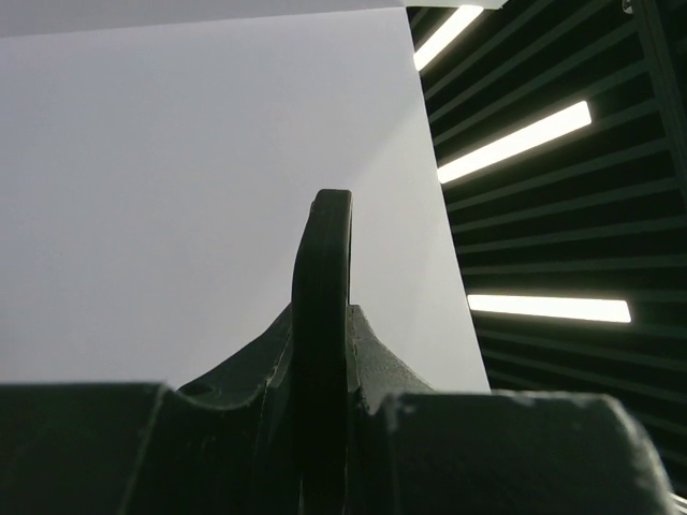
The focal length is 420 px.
- How far away does point <140, 258> sit from the point where this was shot?
- Point <140, 258> sits about 74.0cm away.
- How much is the distance from point <442, 82> to the thin dark slab located at <322, 311>?
- About 290.2cm, straight-line.
- Can you tell if the thin dark slab located at <322, 311> is more than 6cm away from the camera?
- yep
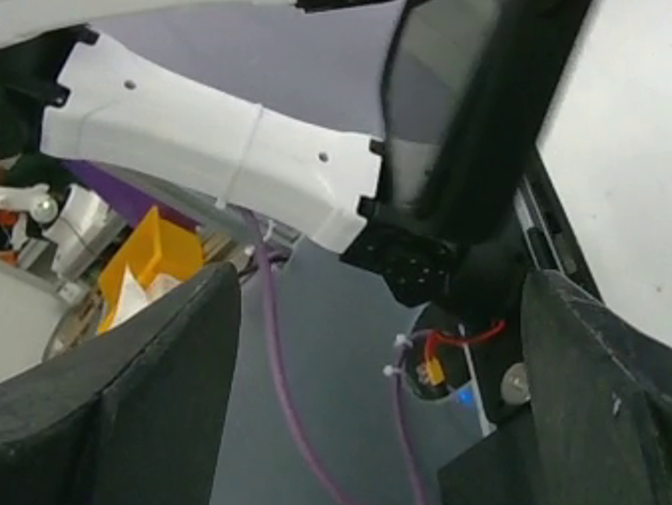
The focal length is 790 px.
- How far away does point <353, 450> sit from the point where this was shot?
- Point <353, 450> sits about 64.0cm away.
- How much is the distance from point <316, 134> to point <332, 14>?
- About 28.7cm, straight-line.
- Can you tell if point <334, 200> is more than 100cm away from the camera?
- nope
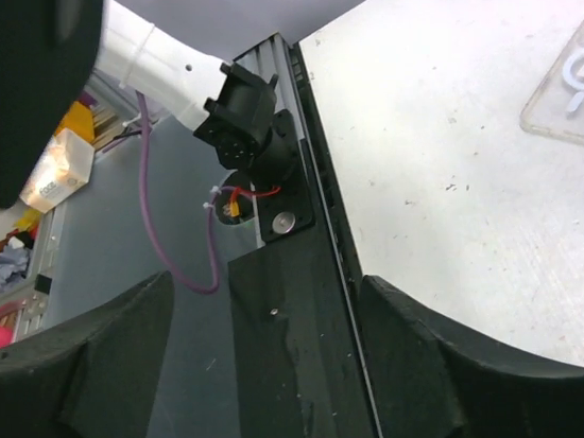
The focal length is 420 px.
- How far away does the black rail located at <298, 328> sit from the point where this was shot?
- The black rail located at <298, 328> sits about 42.5cm away.
- How much is the distance from the black rail located at <298, 328> to point <293, 179>?
- About 18.3cm, straight-line.
- Can you tell if point <185, 6> is more than 30cm away from the camera?
- yep
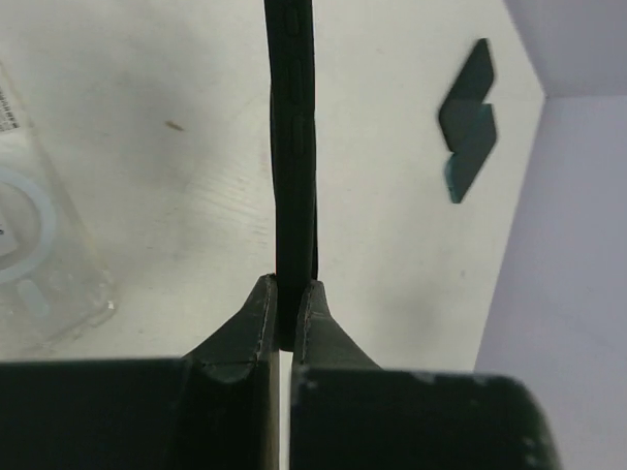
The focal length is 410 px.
- How far away does the black case located at <292, 144> sit from the point where this was shot?
- The black case located at <292, 144> sits about 12.2cm away.
- How much is the distance from the black case located at <292, 144> to point <598, 154>?
- About 84.6cm, straight-line.
- Can you tell if point <598, 154> is more than 36cm away from the camera?
- yep
